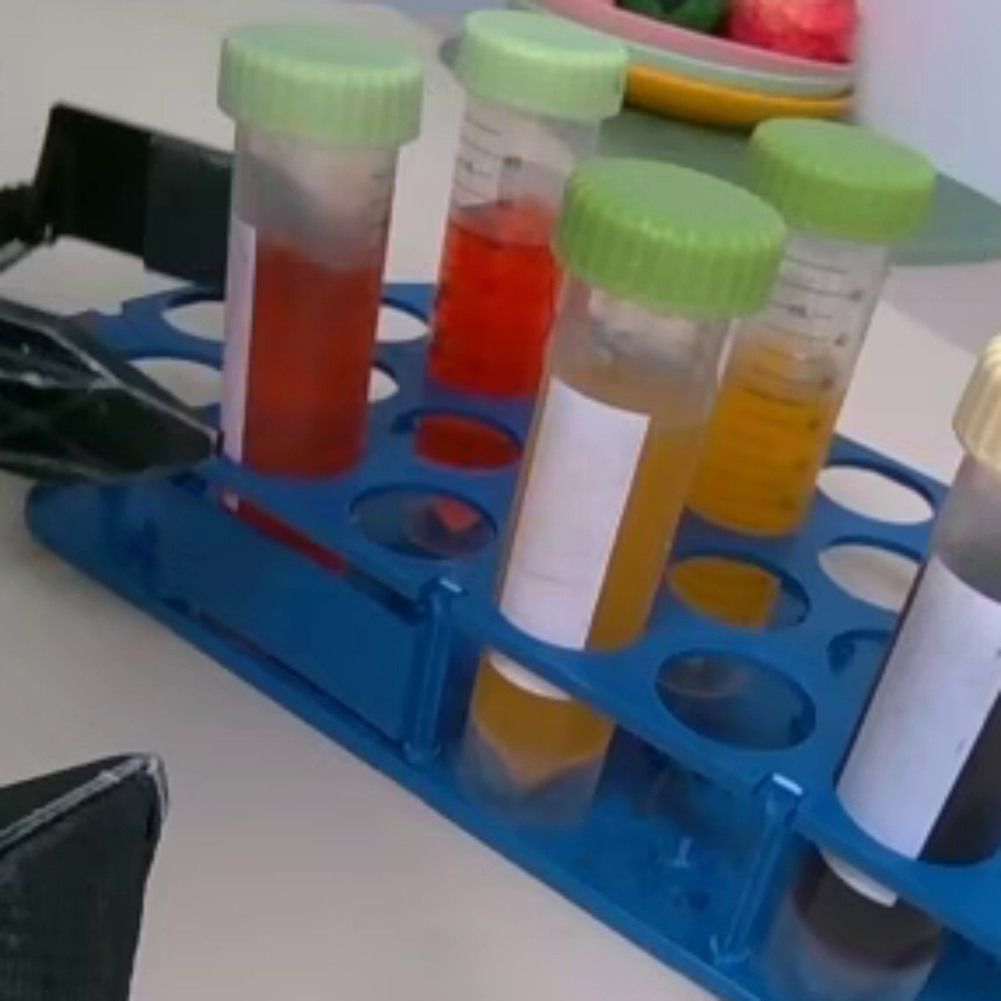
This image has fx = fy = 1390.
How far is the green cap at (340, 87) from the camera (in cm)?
24.0
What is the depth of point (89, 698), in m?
0.277
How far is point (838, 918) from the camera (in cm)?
23.1
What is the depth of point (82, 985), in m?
0.084
